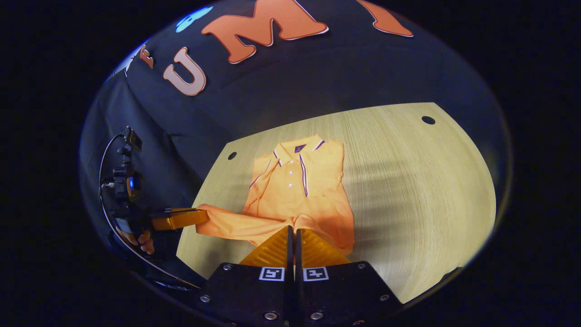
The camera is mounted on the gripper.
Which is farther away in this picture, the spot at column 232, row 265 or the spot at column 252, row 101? spot at column 252, row 101
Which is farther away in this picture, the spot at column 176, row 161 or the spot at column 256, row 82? spot at column 176, row 161
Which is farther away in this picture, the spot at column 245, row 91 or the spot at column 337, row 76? spot at column 245, row 91
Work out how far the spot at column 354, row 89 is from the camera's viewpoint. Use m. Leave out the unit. 0.419
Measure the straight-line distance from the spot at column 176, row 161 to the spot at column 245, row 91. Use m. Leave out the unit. 0.607
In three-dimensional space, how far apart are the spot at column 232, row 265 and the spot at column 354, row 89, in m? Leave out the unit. 0.585
